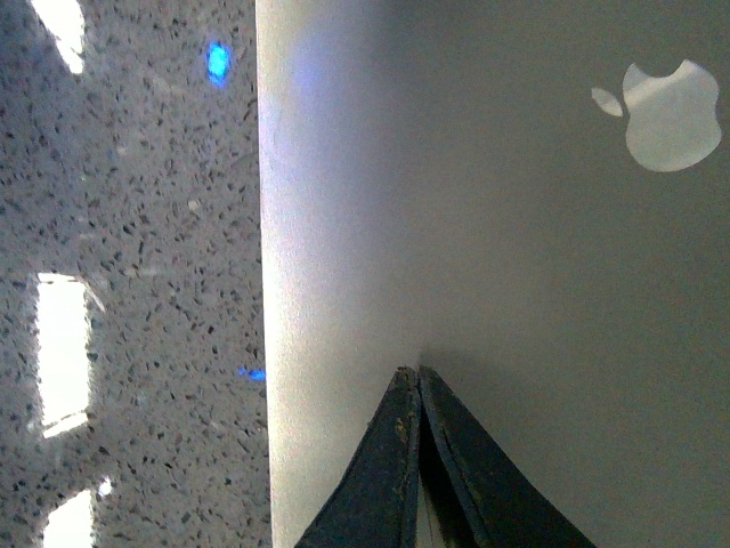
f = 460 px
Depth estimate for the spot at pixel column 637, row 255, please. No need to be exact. 110 mm.
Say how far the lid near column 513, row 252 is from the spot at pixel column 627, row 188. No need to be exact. 33 mm.
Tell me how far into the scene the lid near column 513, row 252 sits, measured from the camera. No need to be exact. 108 mm.
